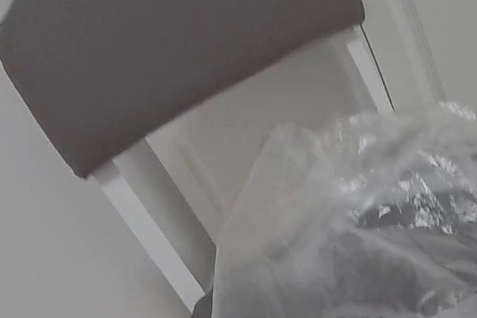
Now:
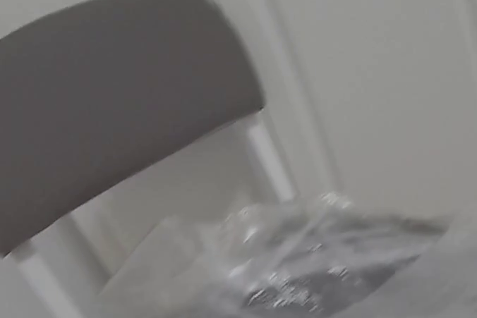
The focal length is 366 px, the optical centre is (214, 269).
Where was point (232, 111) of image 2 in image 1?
[333, 21]
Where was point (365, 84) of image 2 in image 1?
out of view
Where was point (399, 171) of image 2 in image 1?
out of view
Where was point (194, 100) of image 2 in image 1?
[290, 7]
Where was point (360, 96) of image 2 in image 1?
[468, 11]
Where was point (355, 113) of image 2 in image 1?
[463, 30]
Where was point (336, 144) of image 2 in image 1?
[442, 64]
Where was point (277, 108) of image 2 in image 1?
[375, 23]
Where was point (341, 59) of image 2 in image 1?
out of view
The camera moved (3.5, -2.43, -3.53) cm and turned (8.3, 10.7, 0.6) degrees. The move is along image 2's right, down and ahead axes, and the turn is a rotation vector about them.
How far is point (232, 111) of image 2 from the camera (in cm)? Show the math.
Match in image 1: (333, 21)
Lens distortion: too large to triangulate
Depth ≈ 44.7 cm
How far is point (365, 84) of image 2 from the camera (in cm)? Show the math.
Match in image 1: out of view, so can't triangulate
Depth ≈ 47.5 cm
